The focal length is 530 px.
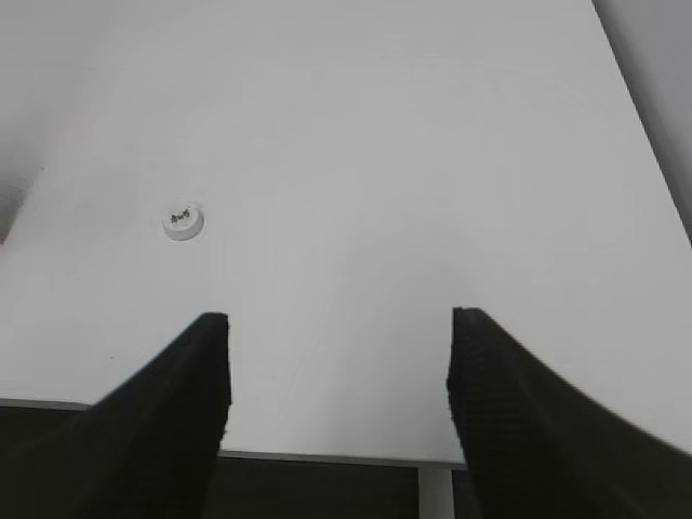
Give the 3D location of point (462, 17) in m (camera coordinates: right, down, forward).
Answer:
(0.126, -0.246, 0.590)

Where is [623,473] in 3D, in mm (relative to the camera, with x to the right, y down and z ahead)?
(32, 27, 63)

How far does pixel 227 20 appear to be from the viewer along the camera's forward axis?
58.3 cm

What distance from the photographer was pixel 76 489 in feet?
0.198

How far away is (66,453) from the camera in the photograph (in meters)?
0.069

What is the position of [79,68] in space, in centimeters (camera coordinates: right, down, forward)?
(-26.9, -17.2, 53.6)

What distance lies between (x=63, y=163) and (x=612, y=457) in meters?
0.495

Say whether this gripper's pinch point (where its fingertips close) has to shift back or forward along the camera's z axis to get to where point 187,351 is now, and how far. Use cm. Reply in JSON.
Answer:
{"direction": "back", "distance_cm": 2.5}

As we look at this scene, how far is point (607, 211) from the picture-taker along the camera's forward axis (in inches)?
17.35

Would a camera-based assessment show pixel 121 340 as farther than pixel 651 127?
No

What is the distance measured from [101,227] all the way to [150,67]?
19.8 centimetres

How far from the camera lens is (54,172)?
45.8cm

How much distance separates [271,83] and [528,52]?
0.879 ft

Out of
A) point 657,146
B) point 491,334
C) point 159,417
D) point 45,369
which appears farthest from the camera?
point 657,146

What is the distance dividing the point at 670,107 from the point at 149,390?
567 mm

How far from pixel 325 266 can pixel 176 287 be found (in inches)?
4.42

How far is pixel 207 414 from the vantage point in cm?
10.0

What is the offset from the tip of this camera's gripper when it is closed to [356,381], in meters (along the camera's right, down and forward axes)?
(0.006, 0.070, 0.237)

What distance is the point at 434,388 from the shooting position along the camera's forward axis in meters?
0.355

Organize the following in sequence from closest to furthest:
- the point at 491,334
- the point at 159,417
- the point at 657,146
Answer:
the point at 159,417 < the point at 491,334 < the point at 657,146

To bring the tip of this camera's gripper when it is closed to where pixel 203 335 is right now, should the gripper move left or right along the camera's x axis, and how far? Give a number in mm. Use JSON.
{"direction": "left", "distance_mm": 27}

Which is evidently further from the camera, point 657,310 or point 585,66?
point 585,66

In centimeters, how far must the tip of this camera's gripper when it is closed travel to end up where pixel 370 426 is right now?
24.0

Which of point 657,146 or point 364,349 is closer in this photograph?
point 364,349

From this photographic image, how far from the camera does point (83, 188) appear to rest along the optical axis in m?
0.449

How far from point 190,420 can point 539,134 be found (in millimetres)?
465

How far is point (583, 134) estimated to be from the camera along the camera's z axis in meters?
0.491
